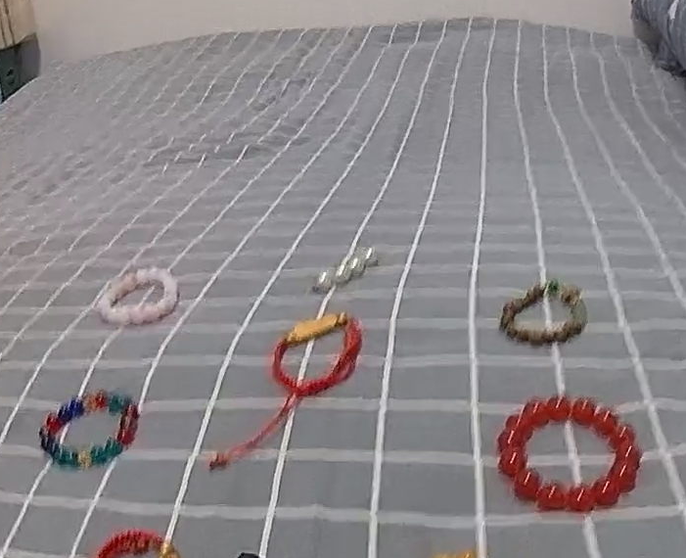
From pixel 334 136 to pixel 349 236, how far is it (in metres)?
0.319

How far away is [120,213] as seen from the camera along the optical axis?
62.9 cm

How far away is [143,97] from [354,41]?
1.369 ft

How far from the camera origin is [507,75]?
95.5 centimetres

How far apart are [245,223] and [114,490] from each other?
1.025 ft

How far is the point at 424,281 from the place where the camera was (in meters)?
0.426

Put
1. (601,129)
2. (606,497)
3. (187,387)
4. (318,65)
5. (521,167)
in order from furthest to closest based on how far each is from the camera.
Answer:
(318,65)
(601,129)
(521,167)
(187,387)
(606,497)

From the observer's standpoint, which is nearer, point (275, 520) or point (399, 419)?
point (275, 520)

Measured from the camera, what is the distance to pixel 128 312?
1.385ft

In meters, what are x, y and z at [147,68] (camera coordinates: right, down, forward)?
(-0.432, -0.448, 1.180)

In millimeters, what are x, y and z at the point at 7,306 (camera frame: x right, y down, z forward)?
(-303, 8, 478)

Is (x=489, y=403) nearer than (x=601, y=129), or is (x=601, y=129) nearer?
(x=489, y=403)

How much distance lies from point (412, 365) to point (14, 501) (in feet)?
0.813

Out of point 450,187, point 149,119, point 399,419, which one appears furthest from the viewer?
point 149,119

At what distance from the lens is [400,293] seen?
1.357 feet

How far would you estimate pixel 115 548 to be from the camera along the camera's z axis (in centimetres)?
25.0

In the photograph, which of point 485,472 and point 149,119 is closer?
point 485,472

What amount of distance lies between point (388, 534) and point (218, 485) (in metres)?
0.090

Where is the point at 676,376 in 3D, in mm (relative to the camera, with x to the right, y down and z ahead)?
(193, 53, 309)

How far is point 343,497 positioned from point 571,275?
0.809 feet

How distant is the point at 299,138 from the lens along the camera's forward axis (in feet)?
2.572

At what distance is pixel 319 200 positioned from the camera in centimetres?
59.3

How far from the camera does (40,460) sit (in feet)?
1.034
